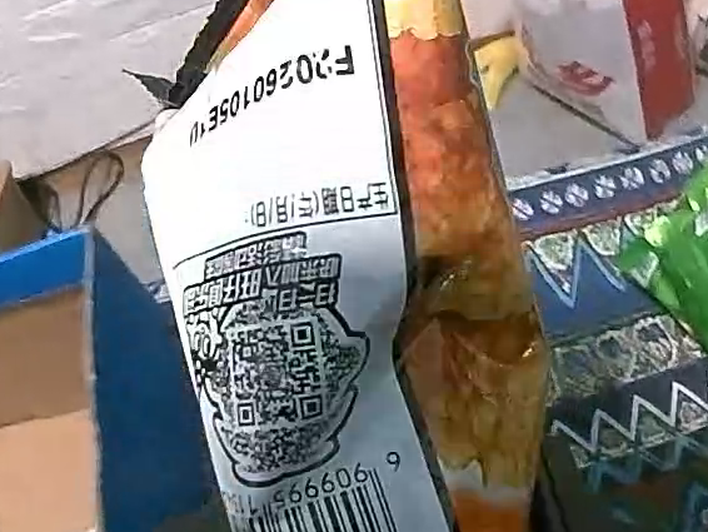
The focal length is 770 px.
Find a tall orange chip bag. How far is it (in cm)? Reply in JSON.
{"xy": [334, 227], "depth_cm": 7.5}
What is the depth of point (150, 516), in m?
0.22
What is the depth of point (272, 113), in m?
0.08
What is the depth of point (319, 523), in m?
0.07
